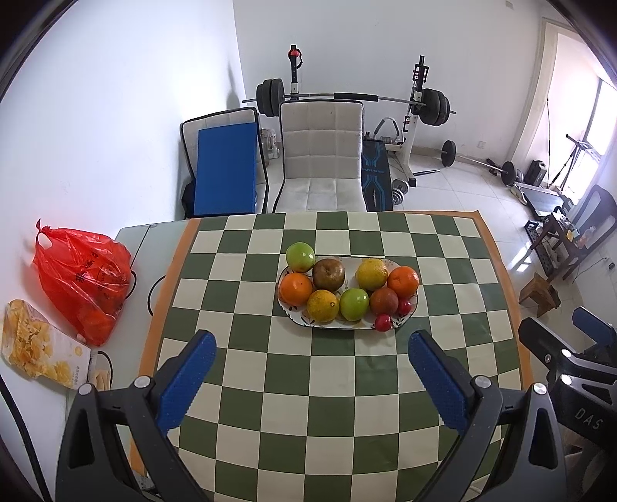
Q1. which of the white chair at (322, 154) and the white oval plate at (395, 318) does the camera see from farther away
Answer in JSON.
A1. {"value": "white chair"}

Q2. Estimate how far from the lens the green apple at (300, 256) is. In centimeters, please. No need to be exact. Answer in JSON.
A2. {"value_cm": 44}

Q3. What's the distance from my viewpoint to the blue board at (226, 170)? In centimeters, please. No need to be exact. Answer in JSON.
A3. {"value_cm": 97}

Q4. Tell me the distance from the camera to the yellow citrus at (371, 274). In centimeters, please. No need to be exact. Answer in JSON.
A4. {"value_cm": 43}

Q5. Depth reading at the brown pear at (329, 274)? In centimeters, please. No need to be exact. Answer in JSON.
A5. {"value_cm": 43}

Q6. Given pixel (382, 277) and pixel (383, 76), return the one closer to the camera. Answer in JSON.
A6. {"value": "pixel (382, 277)"}

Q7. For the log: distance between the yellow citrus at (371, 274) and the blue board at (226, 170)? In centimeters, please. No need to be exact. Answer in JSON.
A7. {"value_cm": 86}

